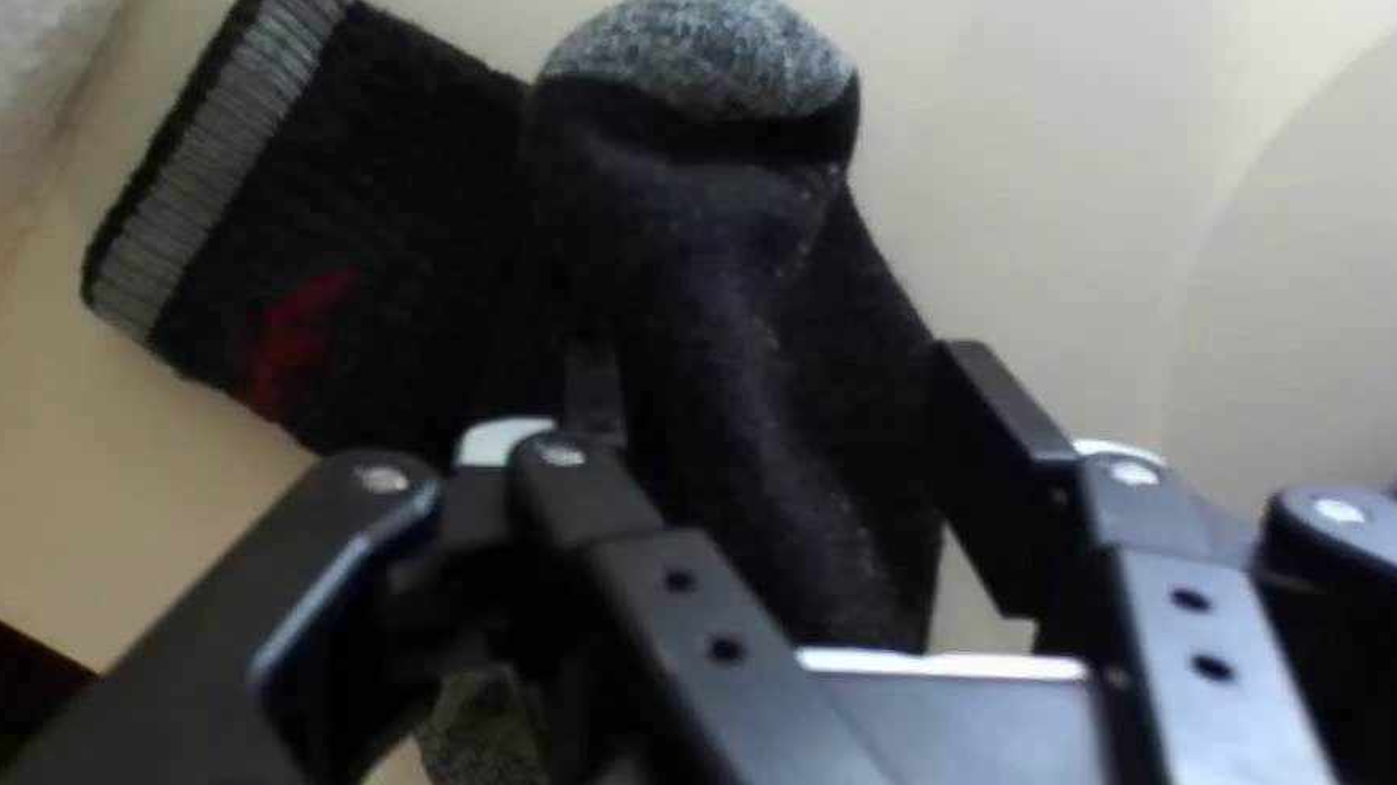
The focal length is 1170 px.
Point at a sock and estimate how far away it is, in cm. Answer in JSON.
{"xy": [297, 250], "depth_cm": 20.5}
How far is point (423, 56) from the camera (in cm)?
20.8
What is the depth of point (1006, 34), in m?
0.214
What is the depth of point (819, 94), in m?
0.195
